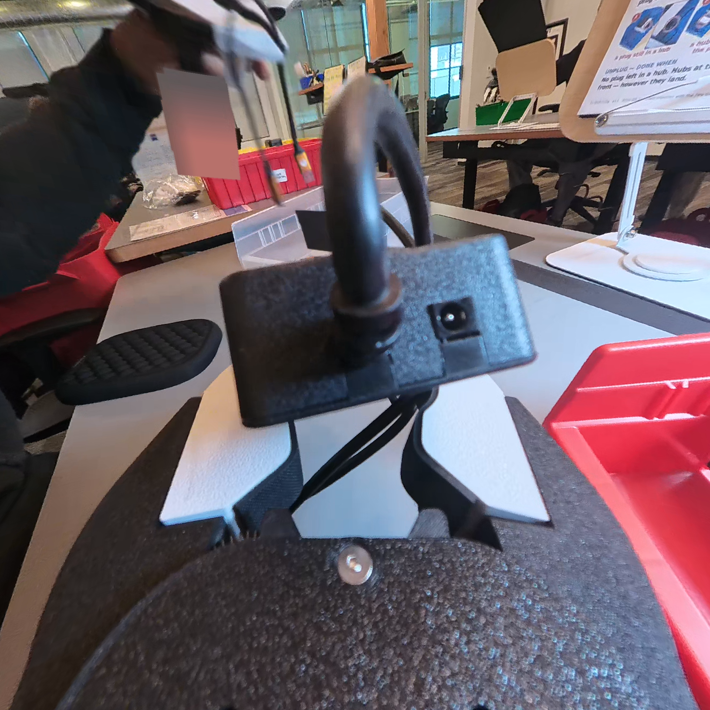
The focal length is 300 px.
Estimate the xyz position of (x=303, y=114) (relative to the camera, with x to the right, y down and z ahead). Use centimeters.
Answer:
(-83.1, -384.7, 476.4)

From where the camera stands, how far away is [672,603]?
0.364 feet

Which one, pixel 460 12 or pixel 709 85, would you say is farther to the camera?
pixel 460 12

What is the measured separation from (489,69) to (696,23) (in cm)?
545.7

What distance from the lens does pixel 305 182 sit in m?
0.846

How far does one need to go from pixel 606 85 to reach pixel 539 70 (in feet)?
5.882

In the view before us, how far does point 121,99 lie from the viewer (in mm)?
312

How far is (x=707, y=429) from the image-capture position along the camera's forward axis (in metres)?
0.169

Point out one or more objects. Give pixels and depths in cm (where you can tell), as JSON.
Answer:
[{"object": "white stand", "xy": [653, 261], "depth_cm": 37.3}, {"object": "black usb hub", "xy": [442, 299], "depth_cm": 5.3}, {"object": "black chair armrest", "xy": [138, 357], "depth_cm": 36.4}, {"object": "red bin", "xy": [634, 461], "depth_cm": 18.7}, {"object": "clear plastic organizer box", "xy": [269, 234]}]

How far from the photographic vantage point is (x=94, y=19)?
4.511 m

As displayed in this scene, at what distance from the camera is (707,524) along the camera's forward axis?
16.8 cm

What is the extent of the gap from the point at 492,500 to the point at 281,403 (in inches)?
1.91

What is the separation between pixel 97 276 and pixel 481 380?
0.849 metres

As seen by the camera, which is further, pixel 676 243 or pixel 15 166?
pixel 676 243

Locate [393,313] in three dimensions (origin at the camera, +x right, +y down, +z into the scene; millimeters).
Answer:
(6, -6, 47)

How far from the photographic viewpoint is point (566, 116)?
0.372m

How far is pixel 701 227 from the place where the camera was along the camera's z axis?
4.490 feet

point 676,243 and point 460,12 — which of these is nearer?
point 676,243
